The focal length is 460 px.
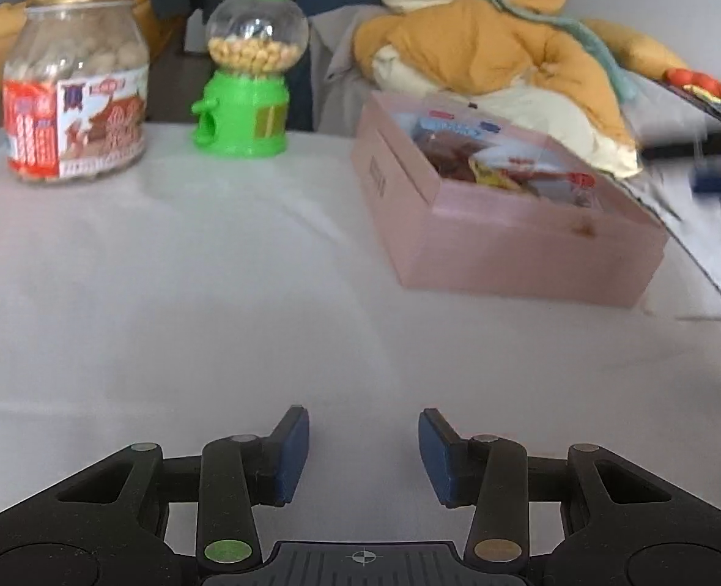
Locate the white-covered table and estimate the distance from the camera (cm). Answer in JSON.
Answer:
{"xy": [177, 302], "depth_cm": 21.0}

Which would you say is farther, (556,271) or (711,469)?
(556,271)

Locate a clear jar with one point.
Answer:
[77,88]

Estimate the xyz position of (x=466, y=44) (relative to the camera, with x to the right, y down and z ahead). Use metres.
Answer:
(0.239, -0.566, 0.913)

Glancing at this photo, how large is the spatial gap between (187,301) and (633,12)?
1.688 metres

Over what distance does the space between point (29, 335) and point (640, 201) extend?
3.390 feet

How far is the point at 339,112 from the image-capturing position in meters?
1.230

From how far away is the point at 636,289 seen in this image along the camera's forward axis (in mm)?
304

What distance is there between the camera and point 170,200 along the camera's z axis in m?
0.283

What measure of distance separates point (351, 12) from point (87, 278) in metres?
1.401

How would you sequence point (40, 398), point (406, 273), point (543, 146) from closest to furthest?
point (40, 398), point (406, 273), point (543, 146)

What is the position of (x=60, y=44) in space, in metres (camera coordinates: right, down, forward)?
(-0.201, -0.168, 0.225)

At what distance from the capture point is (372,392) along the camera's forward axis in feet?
0.635

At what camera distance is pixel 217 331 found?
20.1 cm

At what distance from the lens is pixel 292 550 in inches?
2.35

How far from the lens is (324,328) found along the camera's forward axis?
220 millimetres

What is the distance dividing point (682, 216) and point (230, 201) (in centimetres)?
99.9

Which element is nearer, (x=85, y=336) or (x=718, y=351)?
(x=85, y=336)

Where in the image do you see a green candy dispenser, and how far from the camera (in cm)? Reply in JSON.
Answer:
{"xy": [251, 69], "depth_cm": 33.3}

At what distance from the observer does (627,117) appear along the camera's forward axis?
0.985 m
